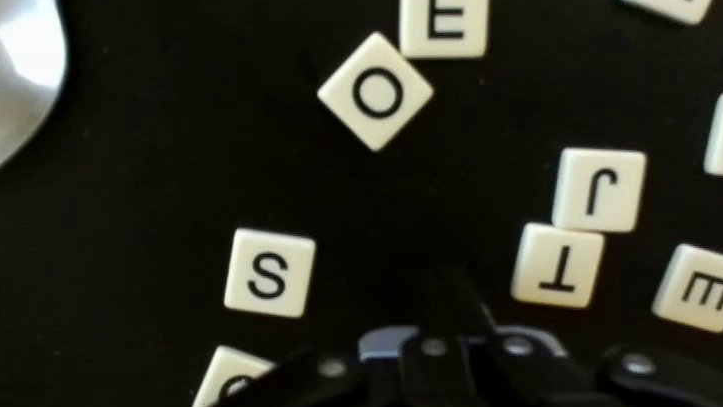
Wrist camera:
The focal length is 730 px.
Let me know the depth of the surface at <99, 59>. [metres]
0.154m.

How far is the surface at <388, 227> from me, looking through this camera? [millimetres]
171mm.

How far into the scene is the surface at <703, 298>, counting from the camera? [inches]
7.3in.

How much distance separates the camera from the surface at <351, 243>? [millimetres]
171mm.

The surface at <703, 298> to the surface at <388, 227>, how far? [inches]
3.2in.

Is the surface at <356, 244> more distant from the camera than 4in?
Yes.

